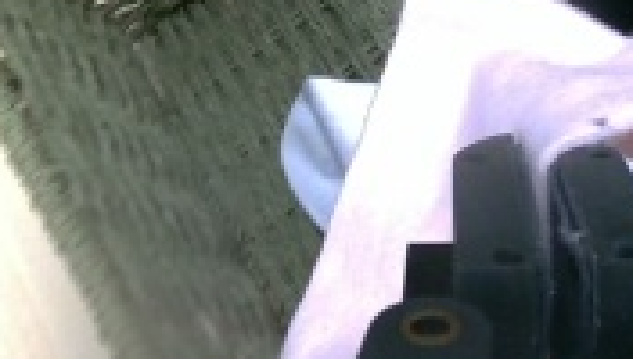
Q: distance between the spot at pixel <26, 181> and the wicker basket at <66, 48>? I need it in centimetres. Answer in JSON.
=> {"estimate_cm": 6.9}
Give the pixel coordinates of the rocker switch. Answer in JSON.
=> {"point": null}
